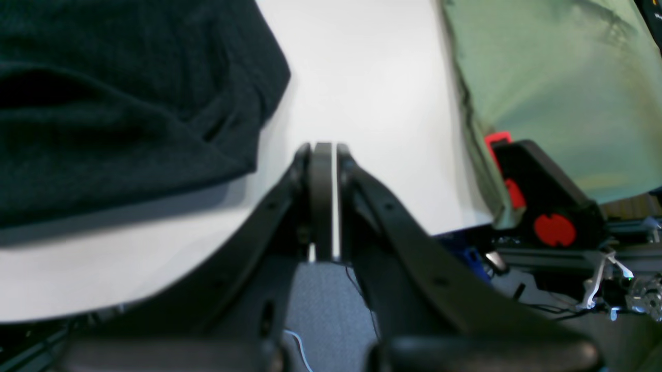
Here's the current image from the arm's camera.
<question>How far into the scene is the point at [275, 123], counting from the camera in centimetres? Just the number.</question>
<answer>15.3</answer>
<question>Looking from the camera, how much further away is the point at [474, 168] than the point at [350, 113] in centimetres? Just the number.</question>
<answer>3.0</answer>
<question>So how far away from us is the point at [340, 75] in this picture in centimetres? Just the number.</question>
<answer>17.6</answer>
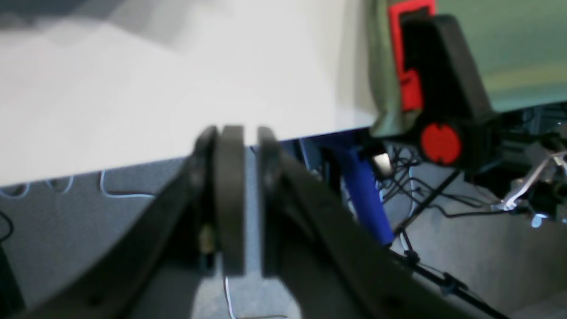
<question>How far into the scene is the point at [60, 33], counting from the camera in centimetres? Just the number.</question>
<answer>13.1</answer>
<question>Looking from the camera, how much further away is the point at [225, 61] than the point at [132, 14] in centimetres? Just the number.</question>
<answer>2.2</answer>
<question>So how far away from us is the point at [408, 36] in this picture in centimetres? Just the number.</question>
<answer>19.7</answer>
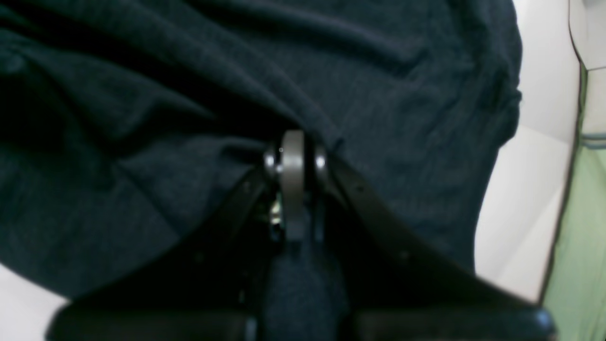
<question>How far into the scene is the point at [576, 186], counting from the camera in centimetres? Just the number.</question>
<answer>29.4</answer>
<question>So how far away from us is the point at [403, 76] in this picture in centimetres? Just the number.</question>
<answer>15.4</answer>
